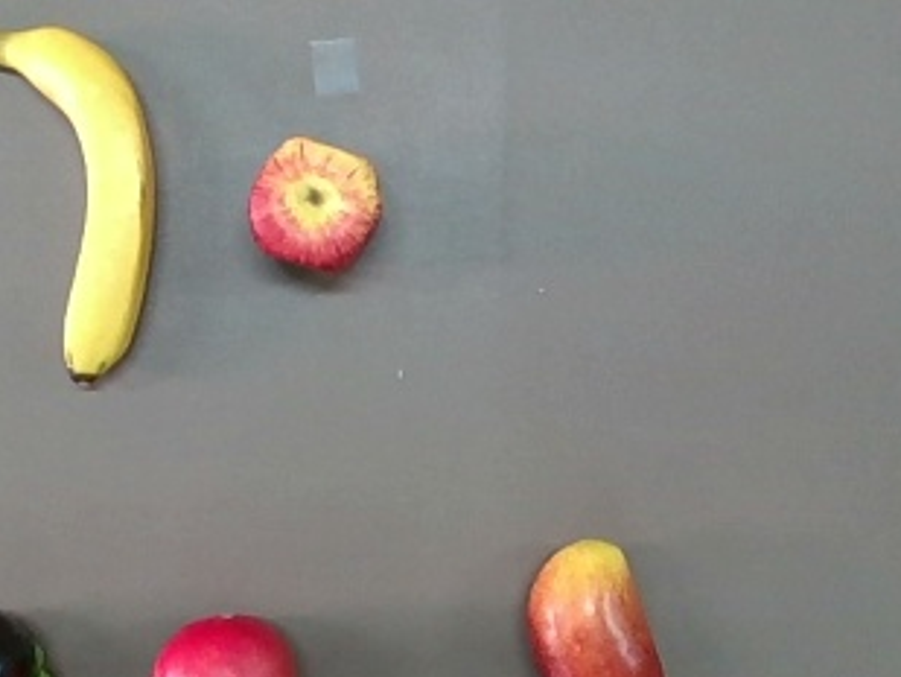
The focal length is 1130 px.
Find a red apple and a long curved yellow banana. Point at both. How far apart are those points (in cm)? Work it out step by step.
Red apple: pixel (319, 191), depth: about 55.4 cm
Long curved yellow banana: pixel (71, 68), depth: about 57.9 cm
Offset in the image plane: about 14.6 cm
Depth offset = 57.9 - 55.4 = 2.5 cm
Total distance = sqrt(offset in the image plane^2 + depth offset^2) = sqrt(14.6^2 + 2.5^2) = 14.8 cm
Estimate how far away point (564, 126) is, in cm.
61.0
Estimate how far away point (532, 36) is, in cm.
60.6
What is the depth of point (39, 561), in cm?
62.9
